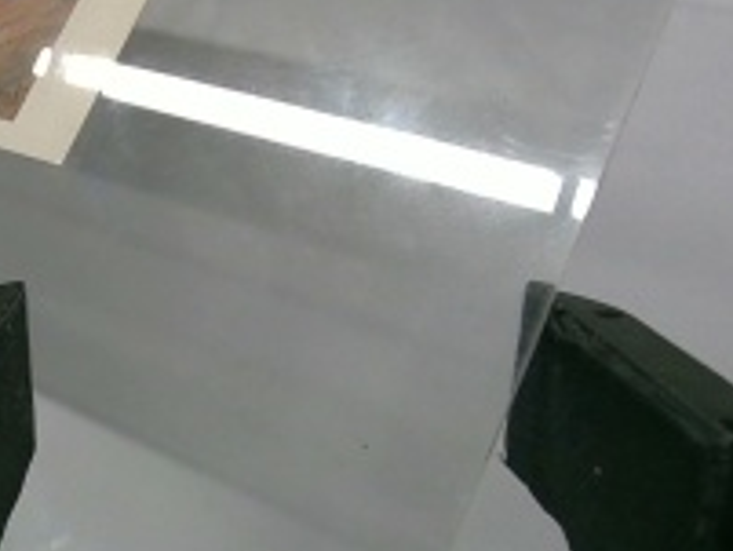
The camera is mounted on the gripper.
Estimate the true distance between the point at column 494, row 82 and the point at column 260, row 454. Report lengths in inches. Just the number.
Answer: 4.9
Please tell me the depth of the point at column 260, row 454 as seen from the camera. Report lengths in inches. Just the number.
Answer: 6.5
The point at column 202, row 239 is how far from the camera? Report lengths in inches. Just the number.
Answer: 7.8
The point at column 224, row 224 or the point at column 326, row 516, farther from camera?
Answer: point at column 224, row 224
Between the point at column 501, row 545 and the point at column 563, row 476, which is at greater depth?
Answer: point at column 501, row 545
